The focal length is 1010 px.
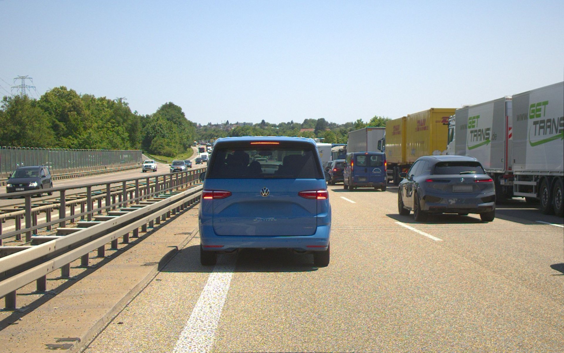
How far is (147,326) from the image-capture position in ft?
30.7

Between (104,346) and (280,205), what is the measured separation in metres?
5.72

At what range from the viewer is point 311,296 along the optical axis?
37.7ft

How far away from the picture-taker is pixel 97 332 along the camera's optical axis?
867 cm

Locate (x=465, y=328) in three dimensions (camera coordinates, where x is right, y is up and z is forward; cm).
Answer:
(172, -143, 935)

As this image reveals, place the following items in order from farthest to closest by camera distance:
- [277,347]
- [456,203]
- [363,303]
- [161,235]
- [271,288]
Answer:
[456,203] > [161,235] > [271,288] > [363,303] > [277,347]

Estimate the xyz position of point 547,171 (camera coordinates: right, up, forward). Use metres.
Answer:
(7.75, 0.03, 29.19)

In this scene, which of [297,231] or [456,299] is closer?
[456,299]

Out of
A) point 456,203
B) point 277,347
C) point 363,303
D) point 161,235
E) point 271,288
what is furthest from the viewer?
point 456,203

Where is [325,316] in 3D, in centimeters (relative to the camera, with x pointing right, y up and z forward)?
(45, -144, 1014)

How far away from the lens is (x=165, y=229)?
69.9 feet

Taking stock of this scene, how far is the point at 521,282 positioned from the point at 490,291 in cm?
124

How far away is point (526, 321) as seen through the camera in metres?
9.80

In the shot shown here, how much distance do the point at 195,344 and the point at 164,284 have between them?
415 cm

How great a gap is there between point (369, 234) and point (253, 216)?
7.78m

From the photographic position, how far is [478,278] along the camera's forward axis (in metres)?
13.4

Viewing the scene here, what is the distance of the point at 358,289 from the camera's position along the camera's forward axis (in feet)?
39.7

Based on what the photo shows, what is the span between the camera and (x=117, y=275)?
505 inches

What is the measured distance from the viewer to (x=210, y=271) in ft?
46.2

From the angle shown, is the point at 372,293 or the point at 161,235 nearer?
the point at 372,293

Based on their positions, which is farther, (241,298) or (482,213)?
(482,213)

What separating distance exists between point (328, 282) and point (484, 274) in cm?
238

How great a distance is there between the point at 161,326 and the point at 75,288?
99.9 inches
